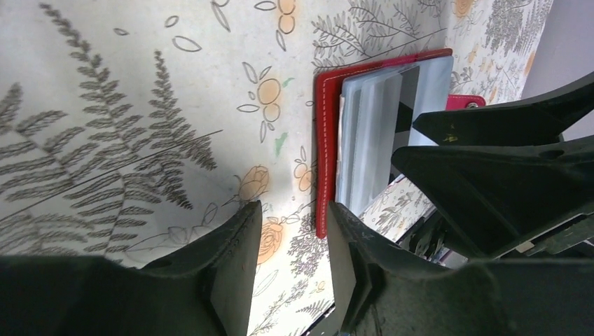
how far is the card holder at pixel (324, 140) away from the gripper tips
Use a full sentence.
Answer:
The gap between the jaw tips and the card holder at pixel (324, 140) is about 0.043 metres.
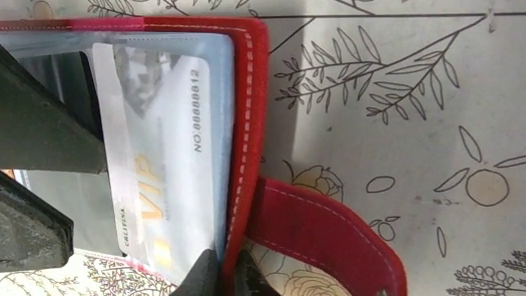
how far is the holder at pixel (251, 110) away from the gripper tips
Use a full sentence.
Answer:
The gap between the jaw tips and the holder at pixel (251, 110) is about 0.053 metres.
